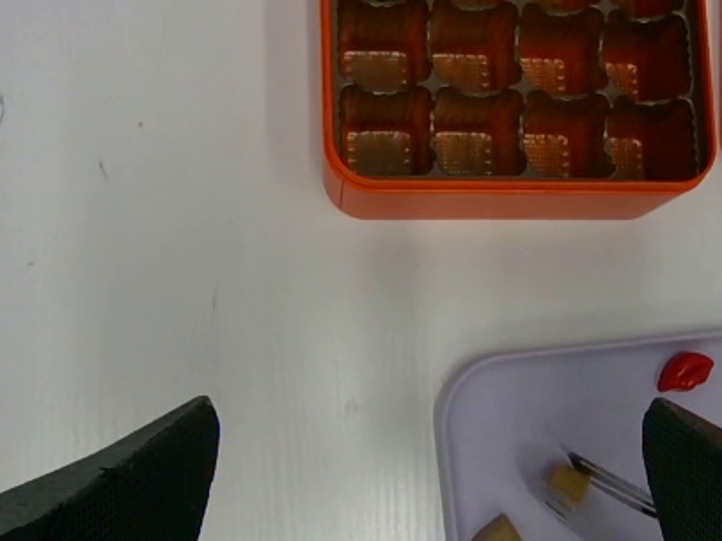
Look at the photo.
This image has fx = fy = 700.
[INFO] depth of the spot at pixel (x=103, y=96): 14.3 in
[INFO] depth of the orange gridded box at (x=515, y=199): 12.7 in
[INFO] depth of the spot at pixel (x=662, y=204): 13.6 in
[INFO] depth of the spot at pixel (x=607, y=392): 13.8 in
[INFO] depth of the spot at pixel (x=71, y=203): 13.9 in
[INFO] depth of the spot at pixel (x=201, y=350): 13.6 in
